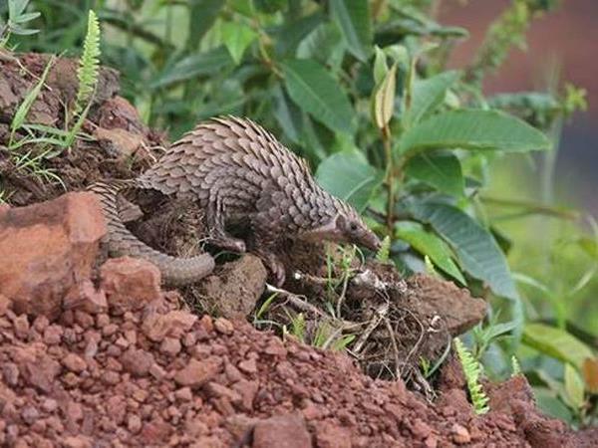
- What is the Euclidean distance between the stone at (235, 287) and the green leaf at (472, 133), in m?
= 1.05
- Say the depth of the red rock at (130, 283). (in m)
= 2.96
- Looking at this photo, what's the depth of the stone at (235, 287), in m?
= 3.15
